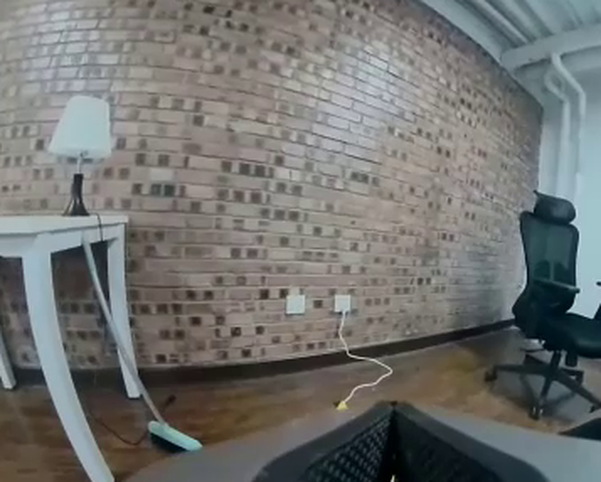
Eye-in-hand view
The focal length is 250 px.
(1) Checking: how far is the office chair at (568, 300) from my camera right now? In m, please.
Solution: 0.894 meters
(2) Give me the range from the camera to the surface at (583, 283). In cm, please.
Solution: 120.5 centimeters
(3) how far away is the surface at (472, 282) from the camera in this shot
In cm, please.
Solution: 160.3 centimeters
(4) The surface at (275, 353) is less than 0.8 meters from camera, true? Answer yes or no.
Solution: no
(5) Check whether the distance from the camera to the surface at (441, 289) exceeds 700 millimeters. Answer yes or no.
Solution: yes
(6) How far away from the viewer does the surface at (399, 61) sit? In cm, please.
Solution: 128.0 centimeters
